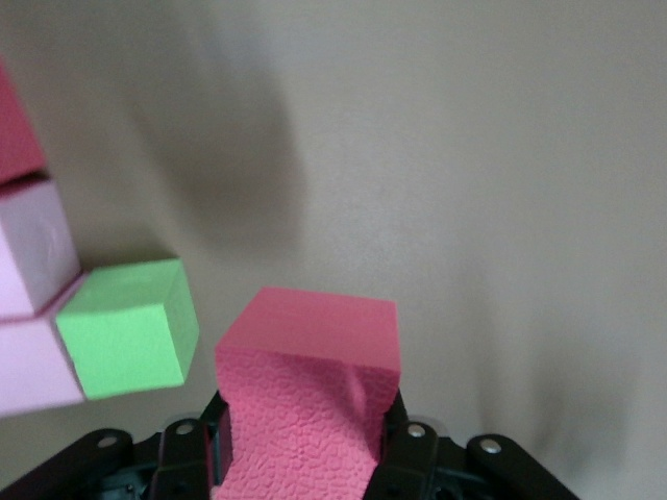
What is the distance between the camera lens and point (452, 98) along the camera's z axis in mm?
263

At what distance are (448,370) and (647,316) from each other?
18.8 centimetres

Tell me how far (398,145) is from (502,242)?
114mm

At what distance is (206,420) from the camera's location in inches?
4.79

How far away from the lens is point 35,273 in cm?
22.5

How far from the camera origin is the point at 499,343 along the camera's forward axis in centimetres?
34.9

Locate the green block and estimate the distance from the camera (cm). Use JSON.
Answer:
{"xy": [130, 328], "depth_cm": 23.2}

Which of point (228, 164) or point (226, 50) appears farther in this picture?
point (228, 164)

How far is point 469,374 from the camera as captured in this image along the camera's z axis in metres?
0.358

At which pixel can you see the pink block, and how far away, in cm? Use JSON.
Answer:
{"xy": [313, 365], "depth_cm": 12.2}

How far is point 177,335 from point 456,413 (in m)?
0.263

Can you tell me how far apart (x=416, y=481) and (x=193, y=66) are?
240 mm

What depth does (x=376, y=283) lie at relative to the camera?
30.9 centimetres

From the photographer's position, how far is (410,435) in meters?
0.113

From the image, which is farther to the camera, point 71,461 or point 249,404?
point 249,404

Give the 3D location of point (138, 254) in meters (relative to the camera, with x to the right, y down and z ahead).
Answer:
(-0.136, 0.000, 0.275)

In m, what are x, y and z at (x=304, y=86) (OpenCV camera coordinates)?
(-0.020, -0.103, 0.248)

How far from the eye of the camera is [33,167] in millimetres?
231

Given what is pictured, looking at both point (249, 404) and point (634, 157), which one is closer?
point (249, 404)
